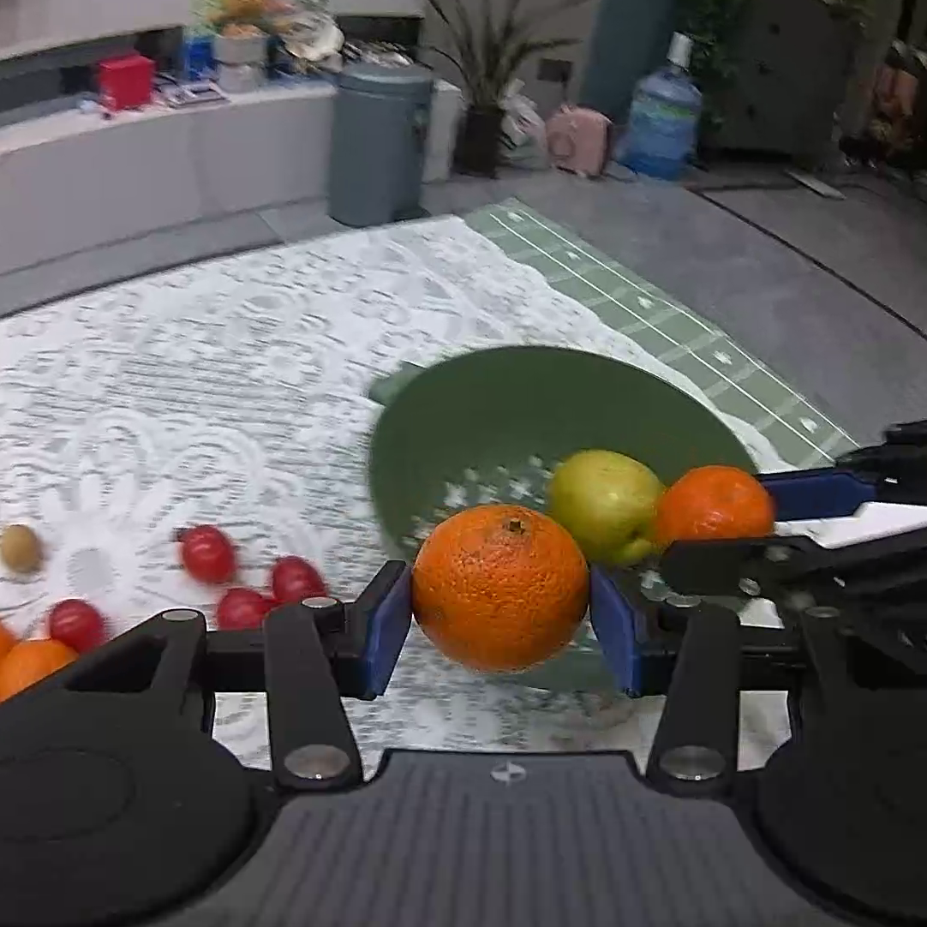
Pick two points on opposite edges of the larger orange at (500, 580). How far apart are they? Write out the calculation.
True span ≈ 3.9 cm
Opposite edges: (500, 505), (500, 671)
Span in the image = 671 − 505 = 166 px
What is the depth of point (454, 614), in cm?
13.5
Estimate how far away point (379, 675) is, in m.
0.104
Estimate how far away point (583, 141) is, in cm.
206.8
